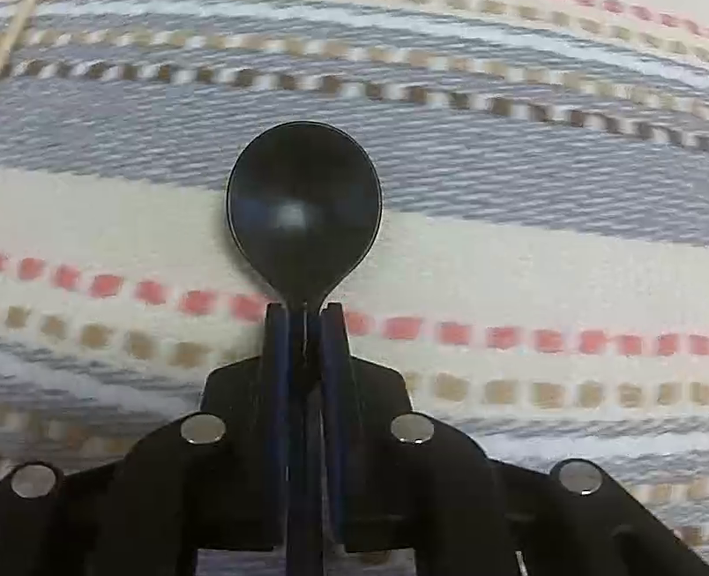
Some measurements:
The point at [358, 484] sits 0.07 m from the camera.
Checking the point at [229, 115] against the point at [399, 557], the farther from the camera turns out to be the point at [229, 115].
The point at [677, 98] has a depth from the camera of 0.16 m.
The photo places the point at [391, 288] at a depth of 0.14 m.
From the viewpoint of this photo, the point at [541, 446] is 0.13 m away.
